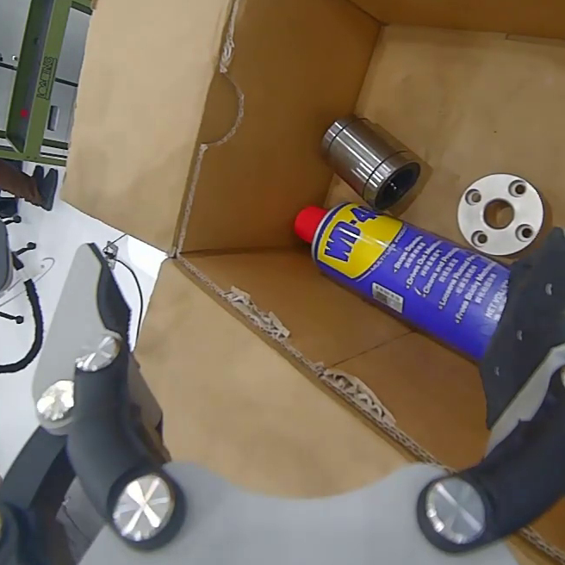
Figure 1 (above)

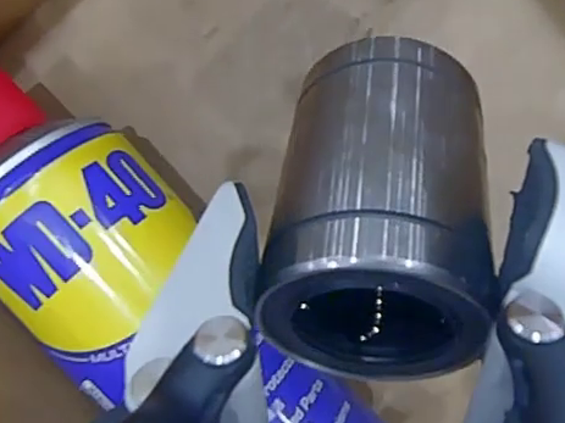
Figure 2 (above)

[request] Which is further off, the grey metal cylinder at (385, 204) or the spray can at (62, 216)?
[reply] The spray can
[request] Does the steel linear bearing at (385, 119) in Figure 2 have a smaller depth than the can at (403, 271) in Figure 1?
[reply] Yes
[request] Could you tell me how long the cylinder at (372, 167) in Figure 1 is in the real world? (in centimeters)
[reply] Approximately 9.2 cm
